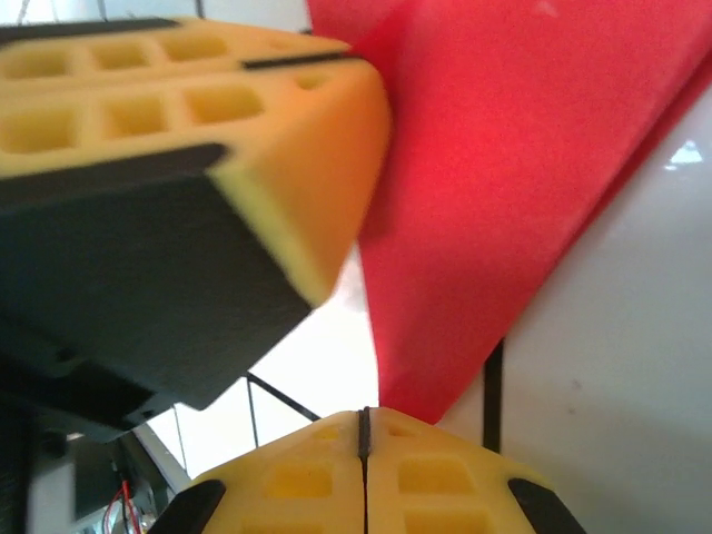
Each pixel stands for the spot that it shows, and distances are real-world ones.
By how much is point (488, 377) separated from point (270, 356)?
0.270 ft

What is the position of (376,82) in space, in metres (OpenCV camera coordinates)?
(0.004, -0.032, 0.074)

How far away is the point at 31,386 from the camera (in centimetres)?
6.9

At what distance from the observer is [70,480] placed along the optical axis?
85 millimetres

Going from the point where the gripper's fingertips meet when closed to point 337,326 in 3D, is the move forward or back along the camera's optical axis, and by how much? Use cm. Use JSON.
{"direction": "forward", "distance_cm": 1.9}

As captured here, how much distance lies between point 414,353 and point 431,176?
3.4cm

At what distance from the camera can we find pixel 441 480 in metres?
0.072

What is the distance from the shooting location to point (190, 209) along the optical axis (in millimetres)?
52

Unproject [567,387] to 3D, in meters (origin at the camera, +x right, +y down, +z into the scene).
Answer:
(0.034, 0.018, 0.069)

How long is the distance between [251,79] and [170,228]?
0.028 meters

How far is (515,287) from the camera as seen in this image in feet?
0.228

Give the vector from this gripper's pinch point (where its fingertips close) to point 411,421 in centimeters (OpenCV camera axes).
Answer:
(0.8, -0.7, -1.1)

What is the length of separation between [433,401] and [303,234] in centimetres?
4.6

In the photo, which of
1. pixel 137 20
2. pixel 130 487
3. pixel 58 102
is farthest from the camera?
pixel 130 487

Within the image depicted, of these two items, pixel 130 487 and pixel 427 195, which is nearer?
pixel 427 195

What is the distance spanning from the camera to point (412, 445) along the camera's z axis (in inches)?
2.88

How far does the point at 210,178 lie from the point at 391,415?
56mm

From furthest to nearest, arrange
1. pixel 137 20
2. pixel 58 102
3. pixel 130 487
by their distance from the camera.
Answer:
pixel 130 487 → pixel 137 20 → pixel 58 102

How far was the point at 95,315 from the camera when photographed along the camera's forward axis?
0.056m

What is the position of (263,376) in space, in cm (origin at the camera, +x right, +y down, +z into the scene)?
(-3.2, 3.6, 15.2)

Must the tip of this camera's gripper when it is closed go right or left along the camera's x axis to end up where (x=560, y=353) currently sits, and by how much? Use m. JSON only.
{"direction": "right", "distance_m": 0.030}

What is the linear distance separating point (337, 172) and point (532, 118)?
0.095 feet

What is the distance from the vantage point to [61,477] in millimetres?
82

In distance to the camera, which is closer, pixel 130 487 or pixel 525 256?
pixel 525 256

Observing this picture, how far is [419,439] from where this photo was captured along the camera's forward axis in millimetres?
75

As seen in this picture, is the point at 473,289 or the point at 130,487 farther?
the point at 130,487

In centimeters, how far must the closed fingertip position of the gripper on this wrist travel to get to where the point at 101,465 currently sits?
35.3
